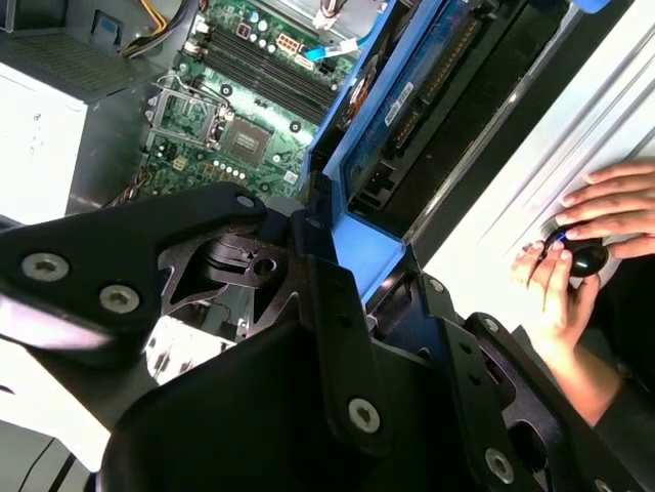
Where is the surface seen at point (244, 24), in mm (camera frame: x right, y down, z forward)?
(-73, -196, 358)

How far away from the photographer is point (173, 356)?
0.581 metres

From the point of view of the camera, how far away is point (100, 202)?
0.373 metres

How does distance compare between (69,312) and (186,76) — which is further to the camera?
(186,76)

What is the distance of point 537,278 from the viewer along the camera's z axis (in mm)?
465

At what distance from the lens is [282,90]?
0.388 m

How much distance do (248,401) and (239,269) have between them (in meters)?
0.048

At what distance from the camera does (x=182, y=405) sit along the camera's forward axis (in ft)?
0.198

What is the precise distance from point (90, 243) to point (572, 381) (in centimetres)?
63.5

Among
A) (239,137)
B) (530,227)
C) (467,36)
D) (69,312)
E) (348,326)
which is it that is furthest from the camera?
(530,227)

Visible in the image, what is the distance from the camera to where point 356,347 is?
0.078 meters

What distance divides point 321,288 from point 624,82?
0.463 metres

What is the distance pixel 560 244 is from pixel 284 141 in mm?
327

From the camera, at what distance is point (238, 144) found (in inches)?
16.53

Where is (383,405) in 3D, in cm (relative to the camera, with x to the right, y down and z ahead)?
(1.0, 2.8, 6.9)

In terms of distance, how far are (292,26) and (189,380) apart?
37.5 centimetres

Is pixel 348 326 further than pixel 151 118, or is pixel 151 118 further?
pixel 151 118

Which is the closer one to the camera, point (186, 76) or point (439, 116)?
point (439, 116)

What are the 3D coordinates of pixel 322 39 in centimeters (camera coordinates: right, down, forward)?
(-0.3, -19.0, 37.5)

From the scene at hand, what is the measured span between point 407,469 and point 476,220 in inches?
17.71

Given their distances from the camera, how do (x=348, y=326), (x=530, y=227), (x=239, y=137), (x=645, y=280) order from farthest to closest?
(x=645, y=280) > (x=530, y=227) > (x=239, y=137) > (x=348, y=326)

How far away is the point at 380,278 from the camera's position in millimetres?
141

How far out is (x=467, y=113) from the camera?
121 mm
